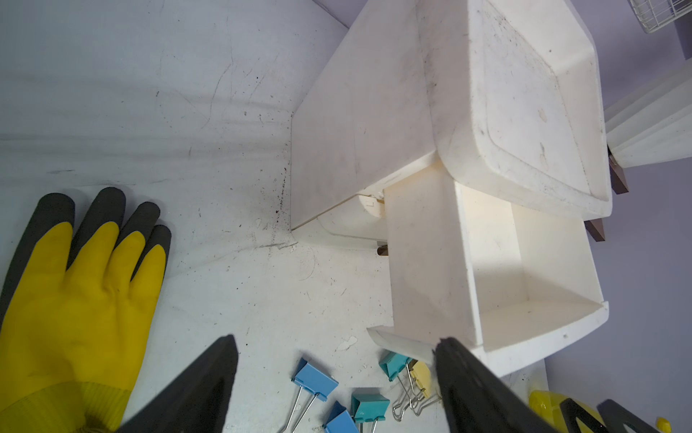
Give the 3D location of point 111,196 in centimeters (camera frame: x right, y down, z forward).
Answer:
(-21.3, -1.4, 22.5)

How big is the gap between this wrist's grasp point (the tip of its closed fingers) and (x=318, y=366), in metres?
0.248

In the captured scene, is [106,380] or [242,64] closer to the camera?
[106,380]

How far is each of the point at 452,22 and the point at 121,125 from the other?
32.0 cm

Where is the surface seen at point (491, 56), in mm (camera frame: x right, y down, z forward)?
(119, -116, 192)

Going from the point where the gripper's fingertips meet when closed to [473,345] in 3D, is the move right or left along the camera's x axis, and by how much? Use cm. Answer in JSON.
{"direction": "right", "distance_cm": 7.1}

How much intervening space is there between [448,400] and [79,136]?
13.98 inches

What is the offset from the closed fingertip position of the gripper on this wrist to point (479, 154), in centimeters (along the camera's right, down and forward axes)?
(7.4, -8.0, 3.4)

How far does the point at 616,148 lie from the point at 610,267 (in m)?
0.336

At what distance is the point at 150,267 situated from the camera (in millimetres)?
225

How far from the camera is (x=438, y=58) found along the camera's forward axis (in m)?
0.149

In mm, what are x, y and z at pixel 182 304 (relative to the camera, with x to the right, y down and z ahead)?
(-161, 87, 247)

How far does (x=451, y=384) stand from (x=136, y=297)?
257 mm

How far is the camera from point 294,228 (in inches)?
12.59

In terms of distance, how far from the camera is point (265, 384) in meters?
0.269

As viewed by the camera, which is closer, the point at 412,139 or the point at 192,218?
the point at 412,139

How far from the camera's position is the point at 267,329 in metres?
0.283

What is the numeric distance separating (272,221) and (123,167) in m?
0.160

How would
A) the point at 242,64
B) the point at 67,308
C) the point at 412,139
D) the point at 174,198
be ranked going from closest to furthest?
1. the point at 412,139
2. the point at 67,308
3. the point at 174,198
4. the point at 242,64

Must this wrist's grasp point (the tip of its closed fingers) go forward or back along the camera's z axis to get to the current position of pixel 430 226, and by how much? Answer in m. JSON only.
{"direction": "forward", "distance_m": 0.067}

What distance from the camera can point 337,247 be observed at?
0.359m

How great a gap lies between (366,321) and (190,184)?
287 millimetres

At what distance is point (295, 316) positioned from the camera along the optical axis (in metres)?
0.305

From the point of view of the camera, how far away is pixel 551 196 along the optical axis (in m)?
0.172

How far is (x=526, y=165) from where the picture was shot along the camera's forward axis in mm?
154

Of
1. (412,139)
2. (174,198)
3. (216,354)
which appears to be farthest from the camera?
(174,198)
